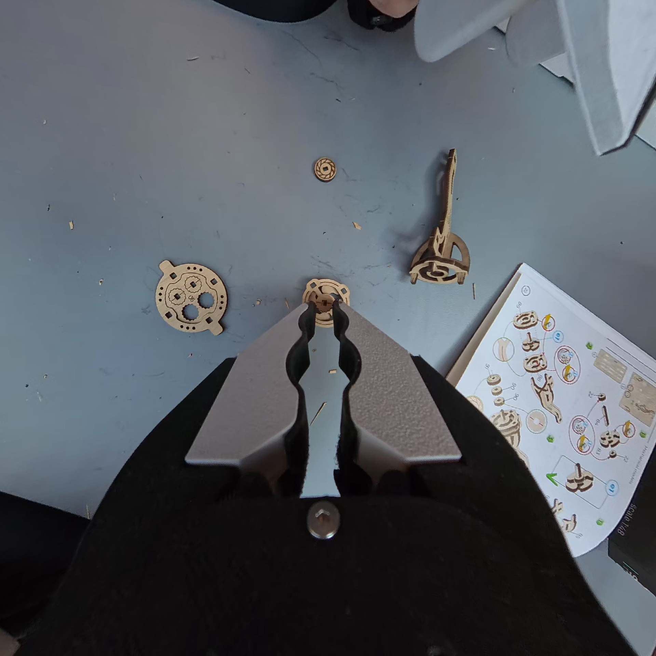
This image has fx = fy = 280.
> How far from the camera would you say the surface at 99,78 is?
15.3 centimeters.
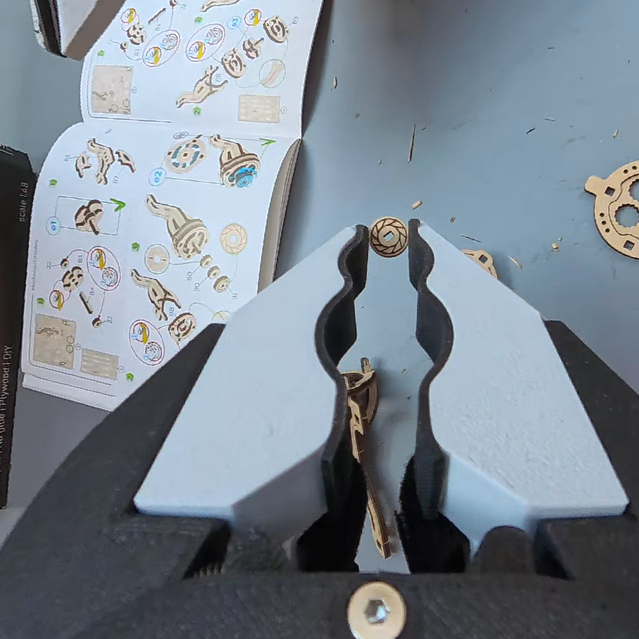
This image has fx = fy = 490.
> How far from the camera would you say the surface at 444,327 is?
9.3 centimeters.
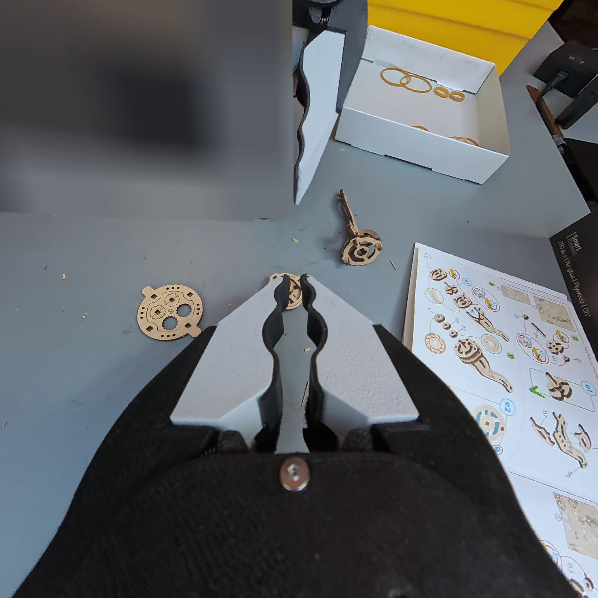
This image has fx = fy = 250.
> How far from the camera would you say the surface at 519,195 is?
27.3 centimeters.
